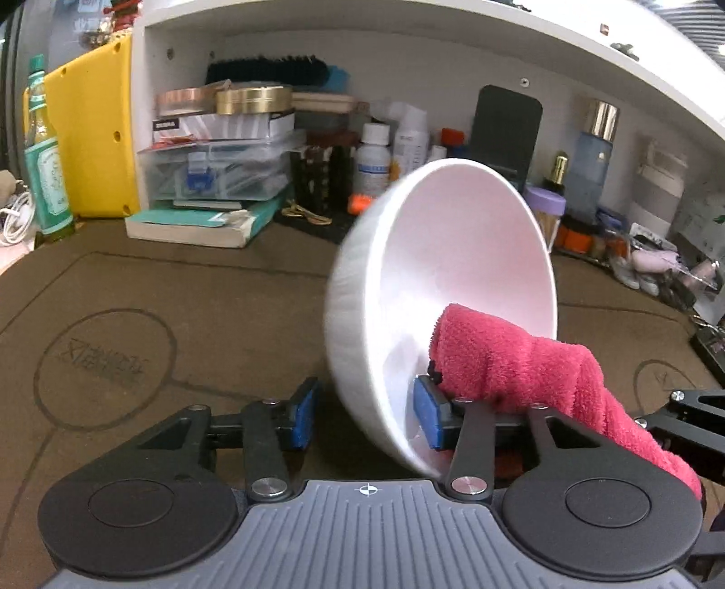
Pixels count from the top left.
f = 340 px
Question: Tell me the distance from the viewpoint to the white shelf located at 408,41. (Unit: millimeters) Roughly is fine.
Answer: 333

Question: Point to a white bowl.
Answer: 453,272

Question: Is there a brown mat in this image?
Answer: yes

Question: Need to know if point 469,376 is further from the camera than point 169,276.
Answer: no

